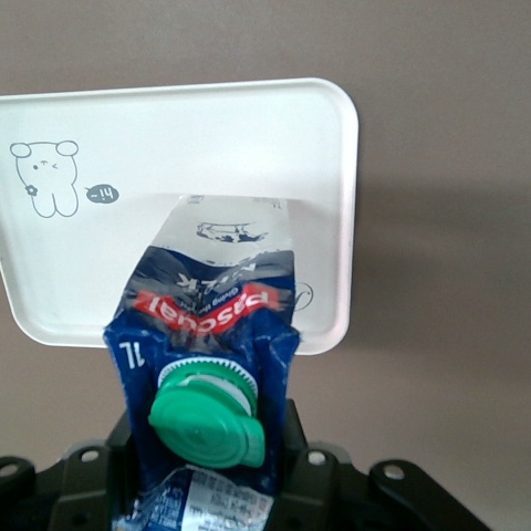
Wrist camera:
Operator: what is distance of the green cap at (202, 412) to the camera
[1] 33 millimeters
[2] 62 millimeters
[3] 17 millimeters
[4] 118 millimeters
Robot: [4]
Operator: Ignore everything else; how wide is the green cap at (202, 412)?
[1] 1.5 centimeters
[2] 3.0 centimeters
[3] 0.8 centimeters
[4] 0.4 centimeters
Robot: [2]
